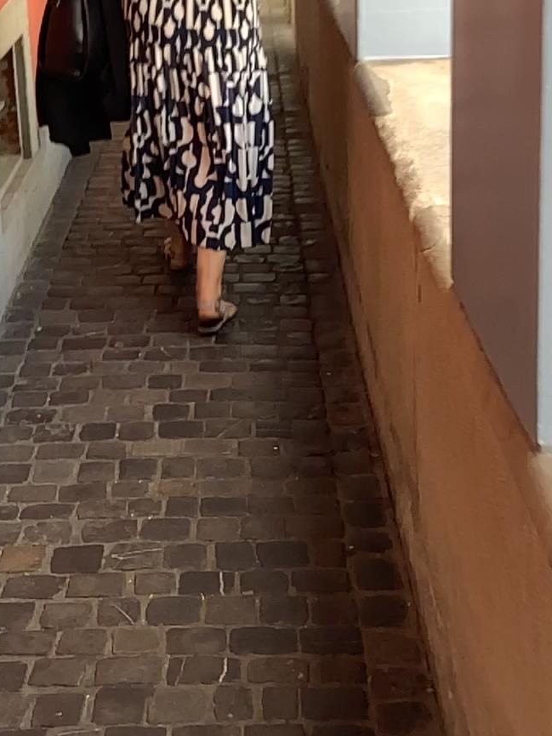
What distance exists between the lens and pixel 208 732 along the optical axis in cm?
223

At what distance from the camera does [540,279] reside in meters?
1.38

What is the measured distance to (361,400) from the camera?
3.31 m

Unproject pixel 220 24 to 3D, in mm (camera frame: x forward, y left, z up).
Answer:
(3567, 146, 918)

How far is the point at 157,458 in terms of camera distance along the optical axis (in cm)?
308

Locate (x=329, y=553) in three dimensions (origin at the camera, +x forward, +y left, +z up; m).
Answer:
(2.73, -0.11, -0.36)

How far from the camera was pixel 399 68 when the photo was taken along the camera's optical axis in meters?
3.32

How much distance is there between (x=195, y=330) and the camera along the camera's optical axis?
149 inches

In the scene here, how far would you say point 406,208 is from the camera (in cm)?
318

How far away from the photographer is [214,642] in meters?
2.45

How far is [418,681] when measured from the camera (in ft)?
7.66

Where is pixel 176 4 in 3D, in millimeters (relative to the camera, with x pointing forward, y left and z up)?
(3530, 263, 960)
